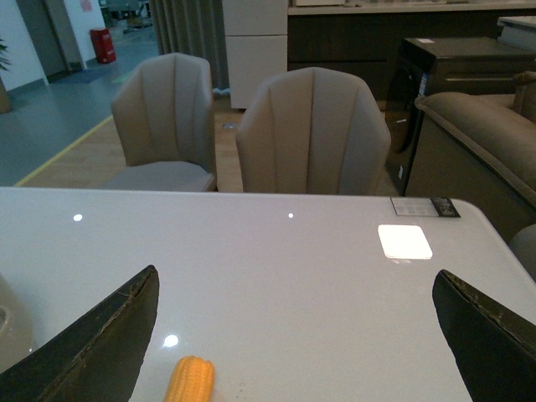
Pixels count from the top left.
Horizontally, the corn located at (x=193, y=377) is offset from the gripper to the left.
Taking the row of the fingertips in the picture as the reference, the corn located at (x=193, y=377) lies below it.
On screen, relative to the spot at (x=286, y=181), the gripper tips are lower.
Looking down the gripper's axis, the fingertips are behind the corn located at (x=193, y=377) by 15.2 cm.
